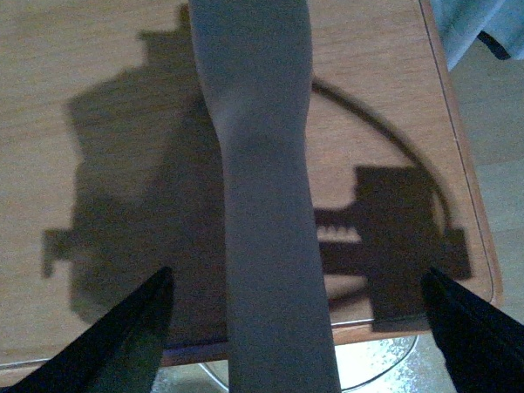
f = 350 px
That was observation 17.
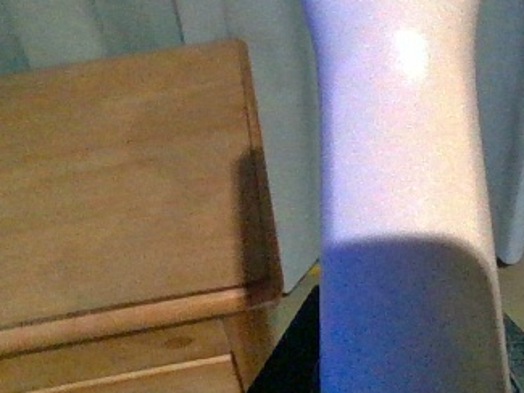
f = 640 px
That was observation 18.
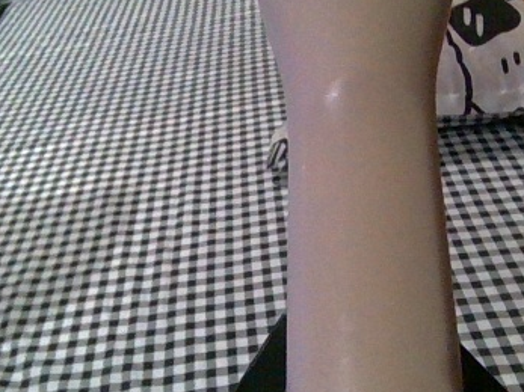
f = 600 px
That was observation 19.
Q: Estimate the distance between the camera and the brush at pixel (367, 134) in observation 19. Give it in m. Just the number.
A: 0.089
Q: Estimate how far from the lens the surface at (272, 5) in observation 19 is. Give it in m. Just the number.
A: 0.106
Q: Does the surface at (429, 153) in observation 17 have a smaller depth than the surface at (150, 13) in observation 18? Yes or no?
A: Yes.
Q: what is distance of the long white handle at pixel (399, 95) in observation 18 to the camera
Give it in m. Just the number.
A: 0.083
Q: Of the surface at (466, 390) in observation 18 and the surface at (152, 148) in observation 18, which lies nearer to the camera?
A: surface at (466, 390) in observation 18
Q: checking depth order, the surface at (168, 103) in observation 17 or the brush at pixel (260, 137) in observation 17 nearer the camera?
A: brush at pixel (260, 137) in observation 17
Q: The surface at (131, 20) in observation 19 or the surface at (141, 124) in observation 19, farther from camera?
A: surface at (131, 20) in observation 19
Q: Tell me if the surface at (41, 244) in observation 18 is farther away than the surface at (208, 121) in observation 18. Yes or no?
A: No.
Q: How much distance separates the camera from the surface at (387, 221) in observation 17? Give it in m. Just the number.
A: 0.145
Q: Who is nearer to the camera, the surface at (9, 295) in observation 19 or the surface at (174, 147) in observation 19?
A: surface at (9, 295) in observation 19
